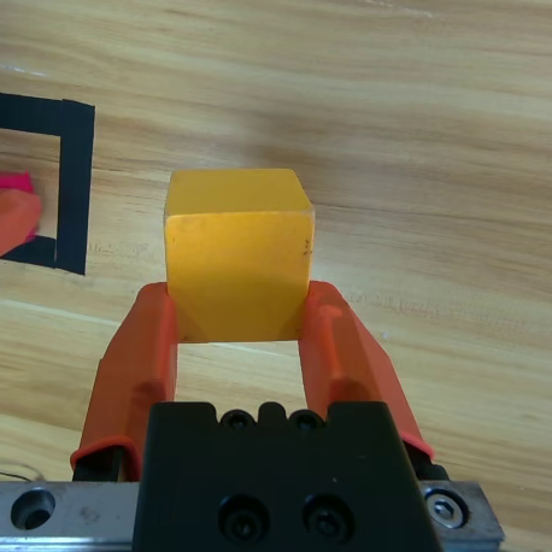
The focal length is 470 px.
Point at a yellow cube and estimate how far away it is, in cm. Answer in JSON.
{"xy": [238, 225], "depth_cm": 12.5}
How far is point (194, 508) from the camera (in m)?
0.07
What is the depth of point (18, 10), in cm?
25.6
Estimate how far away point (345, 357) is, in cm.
10.7
